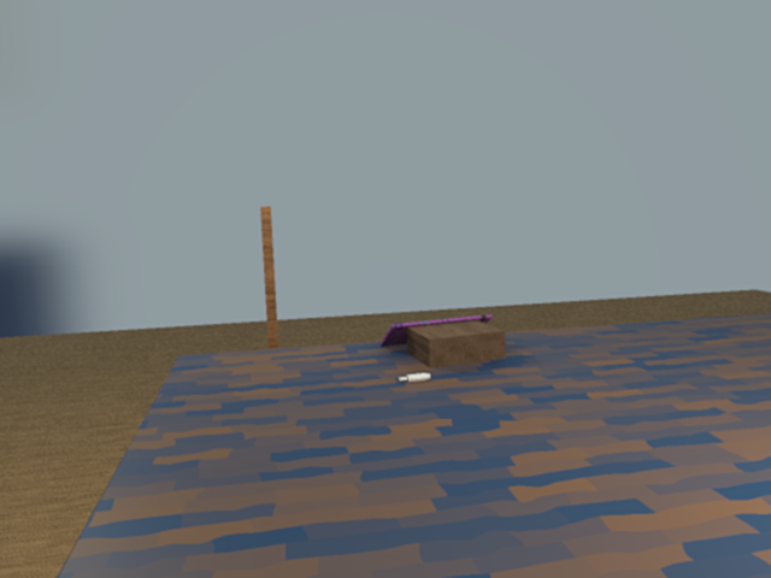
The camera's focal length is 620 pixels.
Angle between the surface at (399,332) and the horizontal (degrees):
36
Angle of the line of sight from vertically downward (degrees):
81
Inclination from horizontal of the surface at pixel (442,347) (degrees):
90
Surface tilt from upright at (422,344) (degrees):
1
